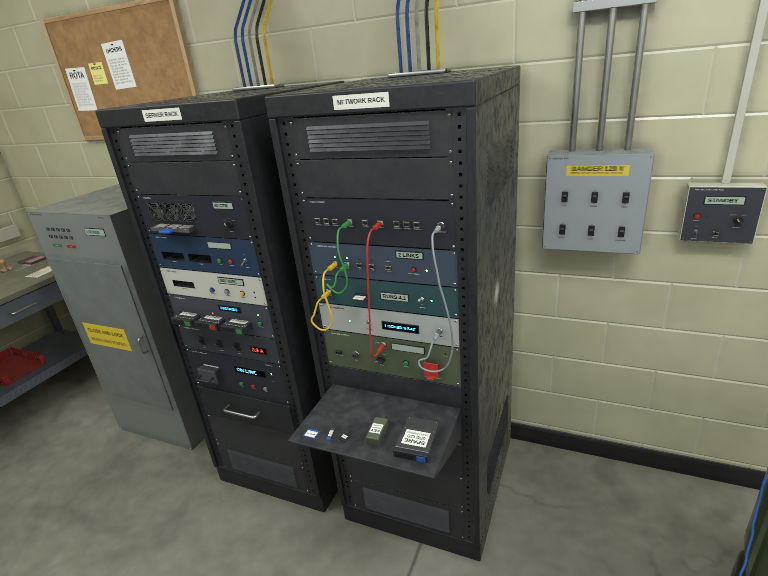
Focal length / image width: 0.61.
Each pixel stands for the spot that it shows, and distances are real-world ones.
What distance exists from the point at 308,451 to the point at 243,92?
1437mm

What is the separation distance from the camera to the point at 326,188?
1397 mm

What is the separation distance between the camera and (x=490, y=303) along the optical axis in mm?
1549

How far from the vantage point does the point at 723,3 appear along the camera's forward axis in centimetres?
142.0

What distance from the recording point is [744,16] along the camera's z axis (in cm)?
141.4

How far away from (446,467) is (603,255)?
1.016m

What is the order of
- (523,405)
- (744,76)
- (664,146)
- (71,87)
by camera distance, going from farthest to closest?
1. (71,87)
2. (523,405)
3. (664,146)
4. (744,76)

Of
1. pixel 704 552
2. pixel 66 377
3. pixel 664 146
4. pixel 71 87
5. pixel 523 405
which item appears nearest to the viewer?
pixel 664 146

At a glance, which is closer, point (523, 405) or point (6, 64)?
point (523, 405)

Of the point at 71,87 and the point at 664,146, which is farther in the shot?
the point at 71,87

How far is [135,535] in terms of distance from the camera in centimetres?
212.0

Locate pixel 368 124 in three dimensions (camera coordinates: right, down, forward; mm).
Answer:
(-41, -433, 1260)

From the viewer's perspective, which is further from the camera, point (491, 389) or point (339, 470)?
point (339, 470)

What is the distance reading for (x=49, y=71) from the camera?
2.590m

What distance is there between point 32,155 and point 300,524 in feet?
8.978

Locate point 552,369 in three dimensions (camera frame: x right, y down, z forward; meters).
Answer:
(0.774, 0.374, 2.184)

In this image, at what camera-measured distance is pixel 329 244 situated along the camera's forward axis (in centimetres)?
148.0

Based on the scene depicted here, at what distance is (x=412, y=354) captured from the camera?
5.056 feet

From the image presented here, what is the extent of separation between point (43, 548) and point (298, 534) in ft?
3.752

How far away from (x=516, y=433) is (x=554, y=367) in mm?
455

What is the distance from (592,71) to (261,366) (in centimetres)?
160.2

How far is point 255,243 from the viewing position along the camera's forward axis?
1.602 meters

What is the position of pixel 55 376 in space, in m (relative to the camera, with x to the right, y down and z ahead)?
(-2.333, 0.629, 3.377)
